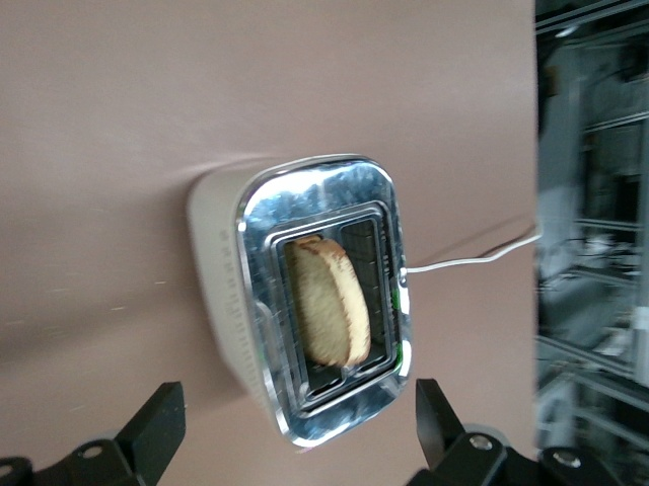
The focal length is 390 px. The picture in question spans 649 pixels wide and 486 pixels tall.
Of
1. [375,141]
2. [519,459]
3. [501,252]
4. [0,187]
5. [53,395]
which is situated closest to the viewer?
[519,459]

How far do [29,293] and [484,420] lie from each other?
0.78 m

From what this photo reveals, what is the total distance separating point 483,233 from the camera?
2.255ft

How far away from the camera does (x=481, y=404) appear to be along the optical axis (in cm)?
76.2

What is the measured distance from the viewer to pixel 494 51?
2.084 ft

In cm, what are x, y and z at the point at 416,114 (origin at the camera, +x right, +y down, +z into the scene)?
(13.0, -18.9, 57.0)

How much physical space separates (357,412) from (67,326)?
29.5 cm

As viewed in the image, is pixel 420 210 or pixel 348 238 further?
pixel 420 210

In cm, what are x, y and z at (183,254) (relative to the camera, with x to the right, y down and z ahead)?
(-15.8, 1.1, 43.1)

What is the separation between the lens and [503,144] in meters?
0.68

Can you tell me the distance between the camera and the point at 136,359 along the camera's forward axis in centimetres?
42.3

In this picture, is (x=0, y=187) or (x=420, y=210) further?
(x=420, y=210)

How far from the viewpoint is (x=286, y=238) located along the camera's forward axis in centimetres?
29.3

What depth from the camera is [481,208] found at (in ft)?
2.22

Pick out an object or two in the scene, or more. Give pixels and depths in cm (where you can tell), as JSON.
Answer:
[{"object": "white cord", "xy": [477, 259]}, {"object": "bread", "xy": [327, 300], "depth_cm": 29.3}]

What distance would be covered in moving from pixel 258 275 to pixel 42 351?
257 millimetres

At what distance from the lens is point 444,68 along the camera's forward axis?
585 mm

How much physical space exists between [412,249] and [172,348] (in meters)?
0.36
